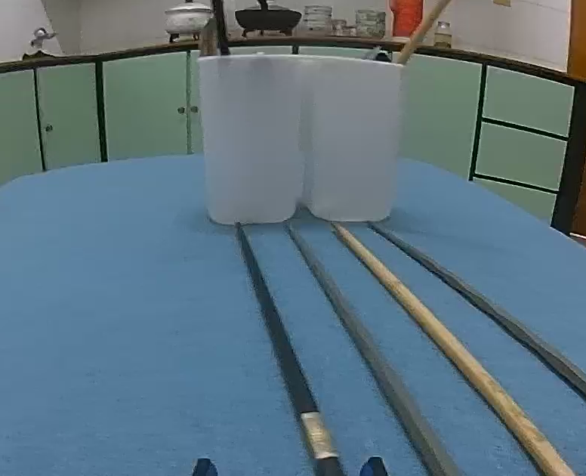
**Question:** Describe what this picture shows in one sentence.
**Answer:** Four long, thin sticks lie on a blue surface in front of two joined white containers holding more sticks, with green cabinets and a cluttered counter in the background.

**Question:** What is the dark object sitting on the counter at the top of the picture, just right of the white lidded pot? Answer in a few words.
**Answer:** A black pan or pot

**Question:** Depth reading at the spot at pixel (331, 402)?
**Answer:** approximately 15.4cm

**Question:** Find the distance between the white double holder at (300, 139) and the camera.
**Answer:** approximately 33.1cm

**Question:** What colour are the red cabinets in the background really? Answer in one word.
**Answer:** Green

